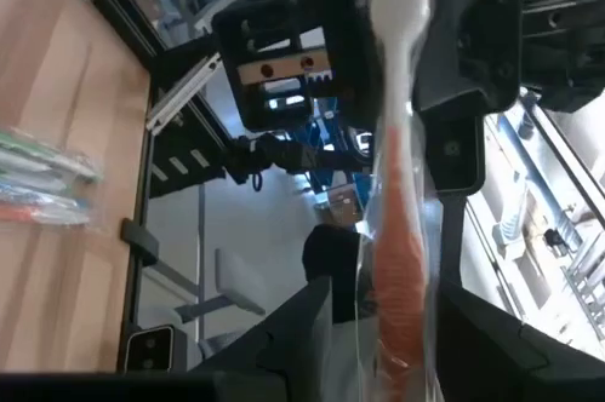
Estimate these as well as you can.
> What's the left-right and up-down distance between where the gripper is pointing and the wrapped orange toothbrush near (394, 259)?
right by 0.1 cm, up by 1.6 cm
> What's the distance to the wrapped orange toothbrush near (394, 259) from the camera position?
9.1 cm
